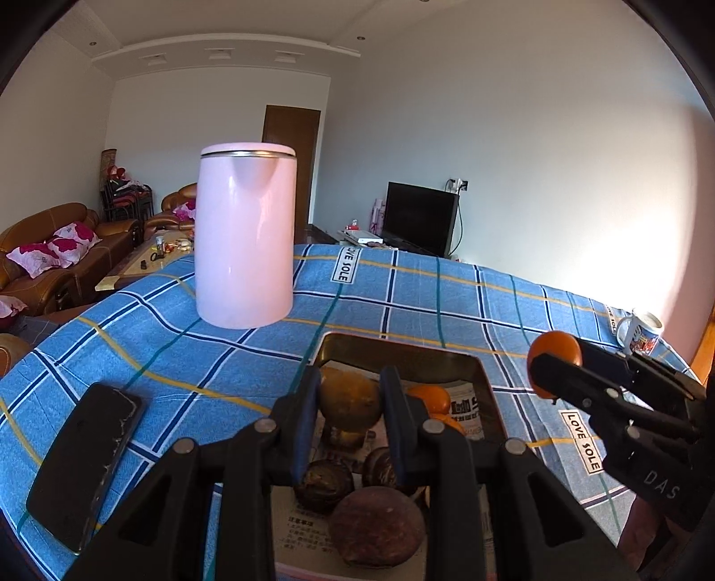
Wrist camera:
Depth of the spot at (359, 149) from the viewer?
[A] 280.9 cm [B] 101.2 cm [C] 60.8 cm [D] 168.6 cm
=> [A] 280.9 cm
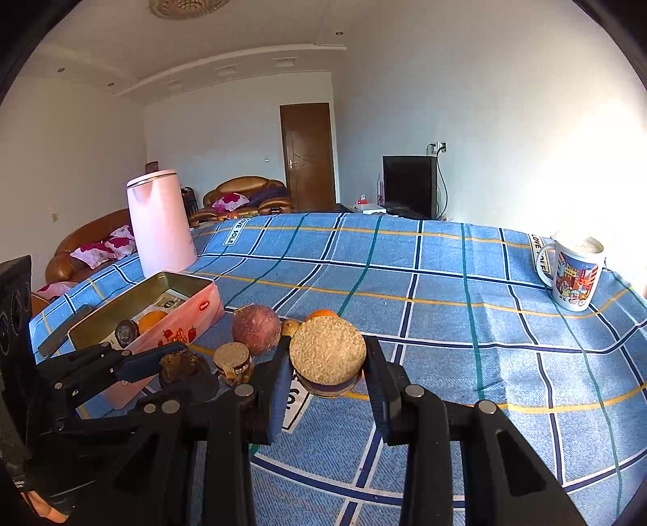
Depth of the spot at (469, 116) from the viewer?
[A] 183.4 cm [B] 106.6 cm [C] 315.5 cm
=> [B] 106.6 cm
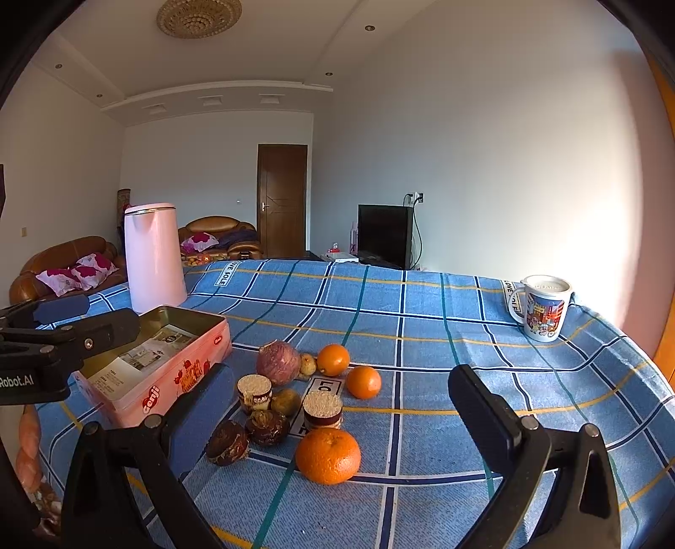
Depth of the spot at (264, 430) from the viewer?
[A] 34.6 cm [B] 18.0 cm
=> [B] 18.0 cm
